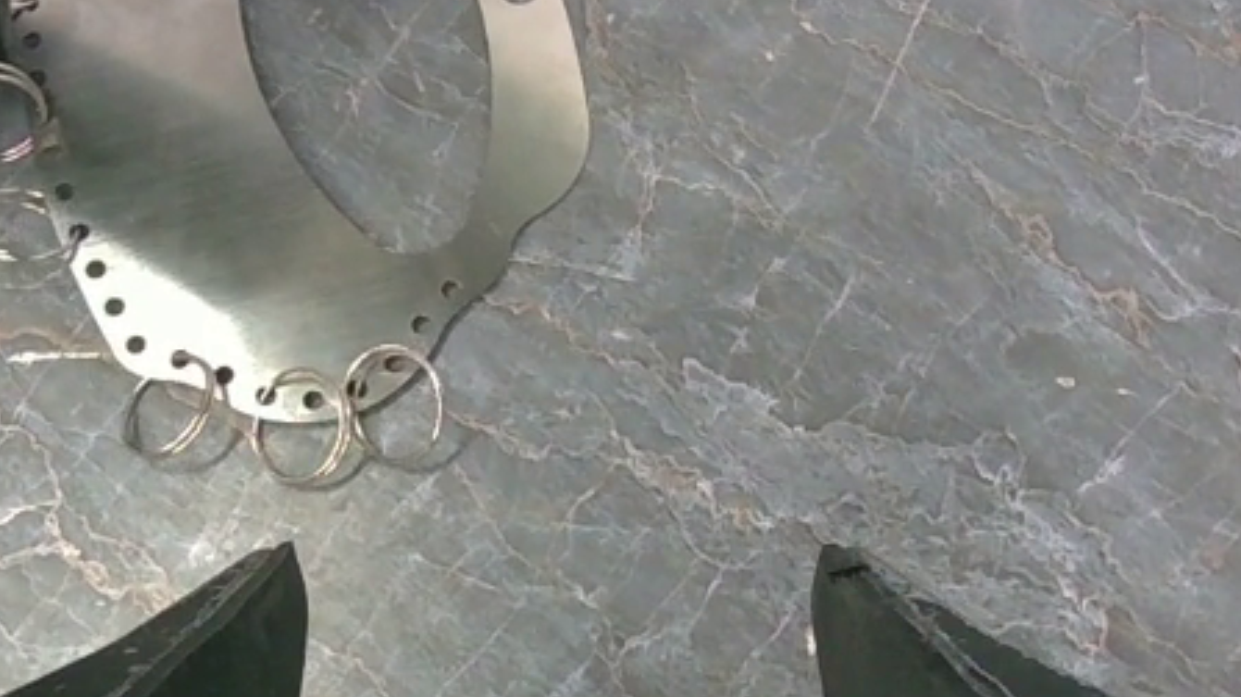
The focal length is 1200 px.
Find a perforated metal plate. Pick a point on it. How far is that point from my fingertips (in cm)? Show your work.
Where the fingertips would meet: at (556, 572), depth ≈ 15.0 cm
Perforated metal plate: at (234, 273), depth ≈ 25.0 cm
Forward = object depth - fingertip depth = 25.0 - 15.0 = 10.0 cm
Right of the fingertips ≈ -6.8 cm
Down from the fingertips ≈ -5.1 cm
Distance = √(forward² + right² + down²) = √(10.0² + (-6.8)² + (-5.1)²) = 13.1 cm
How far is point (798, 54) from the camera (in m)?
0.264
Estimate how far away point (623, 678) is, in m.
0.228
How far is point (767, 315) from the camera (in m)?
0.248
